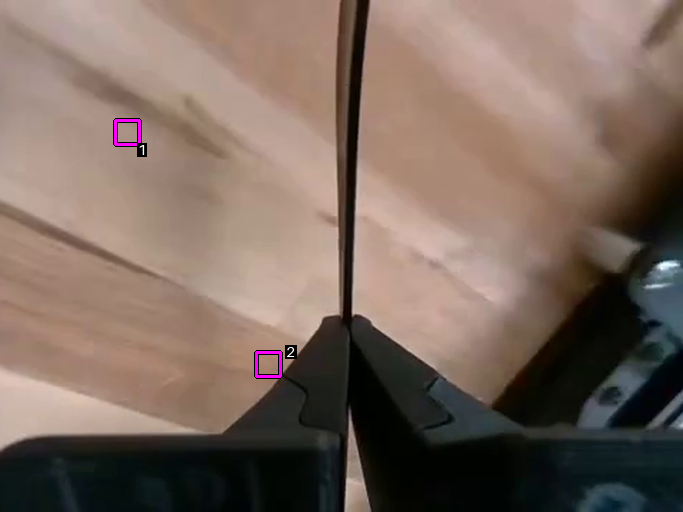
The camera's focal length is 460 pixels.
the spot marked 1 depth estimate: 11.2 cm
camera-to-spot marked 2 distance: 15.5 cm
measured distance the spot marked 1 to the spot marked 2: 8.5 cm
